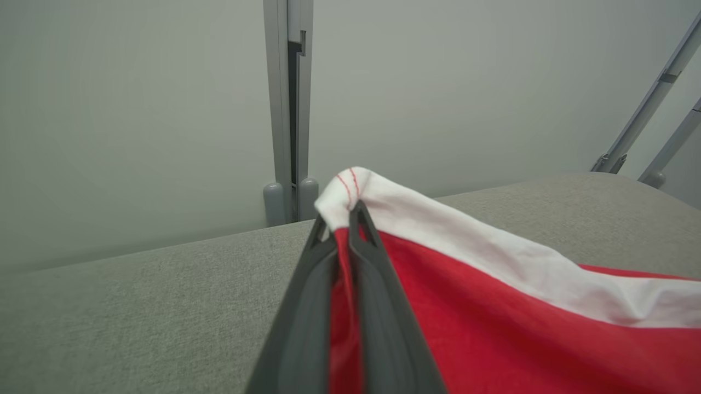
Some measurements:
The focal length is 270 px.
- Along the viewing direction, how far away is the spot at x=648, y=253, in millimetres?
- The spot at x=648, y=253 sits about 262 millimetres away.
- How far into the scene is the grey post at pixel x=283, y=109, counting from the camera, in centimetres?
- I'd say 44.3 centimetres.
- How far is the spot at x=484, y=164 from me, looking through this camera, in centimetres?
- Close to 68.7 centimetres.
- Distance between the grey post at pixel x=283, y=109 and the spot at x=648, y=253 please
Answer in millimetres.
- 496 millimetres
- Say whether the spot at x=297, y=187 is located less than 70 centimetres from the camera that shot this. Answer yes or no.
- yes
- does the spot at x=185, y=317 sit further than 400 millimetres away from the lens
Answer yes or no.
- no
